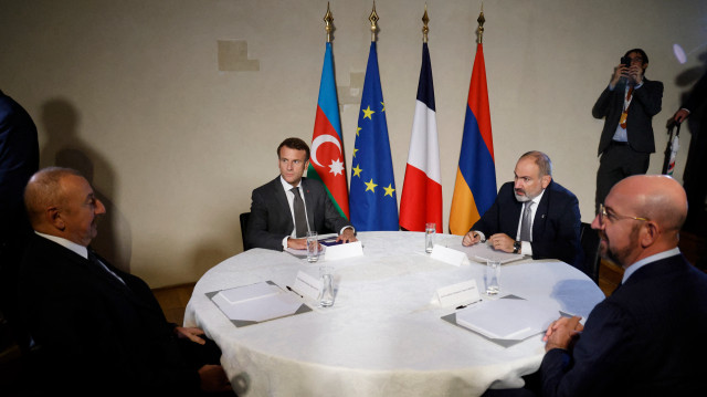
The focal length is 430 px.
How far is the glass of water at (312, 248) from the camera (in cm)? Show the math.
Edges: (313, 231), (313, 262)
Actual span ≈ 15.2 cm
Span in pixels = 262 − 231 = 31 px
Depth = focal length × actual span / span in pixels = 430 × 15.2 / 31 = 210.8 cm
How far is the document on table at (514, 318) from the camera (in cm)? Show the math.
Edges: (456, 312), (556, 319)
Actual span ≈ 34.1 cm
Span in pixels = √((556 − 456)² + (319 − 312)²) = 100 px
Depth = focal length × actual span / span in pixels = 430 × 34.1 / 100 = 146.6 cm
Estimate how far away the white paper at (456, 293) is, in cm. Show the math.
Edges: (435, 300), (479, 290)
Actual span ≈ 16.5 cm
Span in pixels = √((479 − 435)² + (300 − 290)²) = 45 px
Depth = focal length × actual span / span in pixels = 430 × 16.5 / 45 = 157.7 cm
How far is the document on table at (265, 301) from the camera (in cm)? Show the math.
Edges: (206, 294), (311, 310)
Actual span ≈ 39.9 cm
Span in pixels = √((311 − 206)² + (310 − 294)²) = 106 px
Depth = focal length × actual span / span in pixels = 430 × 39.9 / 106 = 161.9 cm
